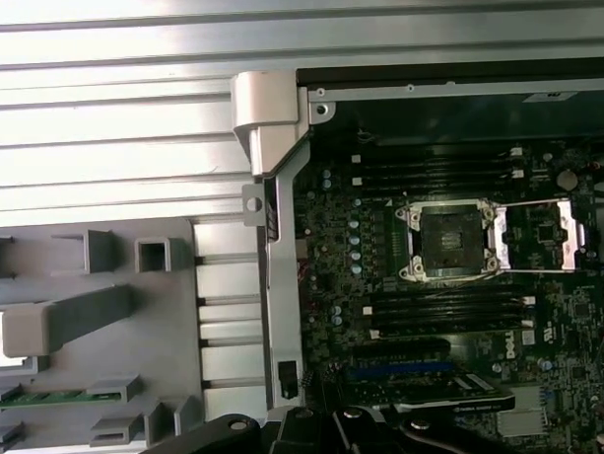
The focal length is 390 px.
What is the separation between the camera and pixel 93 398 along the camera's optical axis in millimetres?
341

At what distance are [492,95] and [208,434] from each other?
8.67 inches

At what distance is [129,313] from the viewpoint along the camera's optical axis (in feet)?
1.199

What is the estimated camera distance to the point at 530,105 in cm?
25.7

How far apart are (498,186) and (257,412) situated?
31.3cm

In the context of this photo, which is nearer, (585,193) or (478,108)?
(478,108)

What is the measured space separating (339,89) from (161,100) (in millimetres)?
235

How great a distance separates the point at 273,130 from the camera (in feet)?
0.707

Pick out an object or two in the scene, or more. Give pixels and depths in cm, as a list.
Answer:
- socket (444,239): 36.4 cm

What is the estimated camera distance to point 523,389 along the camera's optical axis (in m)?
0.355

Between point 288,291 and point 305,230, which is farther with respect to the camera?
point 305,230

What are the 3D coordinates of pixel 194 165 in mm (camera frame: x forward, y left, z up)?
(380, 105, 60)

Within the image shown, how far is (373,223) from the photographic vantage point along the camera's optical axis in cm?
35.9

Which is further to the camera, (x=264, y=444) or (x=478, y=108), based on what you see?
(x=478, y=108)

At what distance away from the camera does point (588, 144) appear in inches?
14.79

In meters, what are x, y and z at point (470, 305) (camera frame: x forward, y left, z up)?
(0.361, -0.156, -0.073)

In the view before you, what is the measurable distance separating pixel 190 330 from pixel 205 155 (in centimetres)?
16.9

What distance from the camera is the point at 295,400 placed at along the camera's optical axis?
20.6cm
